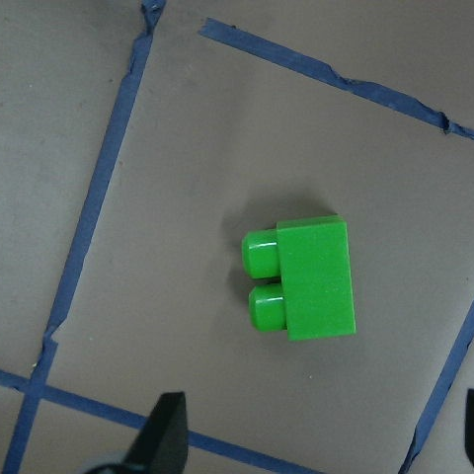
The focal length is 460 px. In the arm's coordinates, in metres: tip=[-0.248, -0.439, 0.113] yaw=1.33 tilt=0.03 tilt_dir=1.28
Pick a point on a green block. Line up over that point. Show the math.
Green block: pixel (305, 251)
Going straight down, the gripper lands at: (306, 326)
Error right in the image: about 0.000 m
Error up in the image: about 0.041 m
Image right, in the arm's axes = (cos(yaw), sin(yaw)) = (cos(1.33), sin(1.33)) = (0.238, 0.971)
Image up, in the arm's axes = (-sin(yaw), cos(yaw)) = (-0.971, 0.238)
Move = error right * image right + error up * image up = 0.000 * (0.238, 0.971) + 0.041 * (-0.971, 0.238) = (-0.040, 0.010) m
Target = tip + move = (-0.248, -0.439) + (-0.040, 0.010) = (-0.288, -0.429) m
Distance to move = sqrt((-0.040)^2 + 0.010^2) = 0.041 m
Lined up to begin with (within 0.02 m)? 0.041 >= 0.02, so no
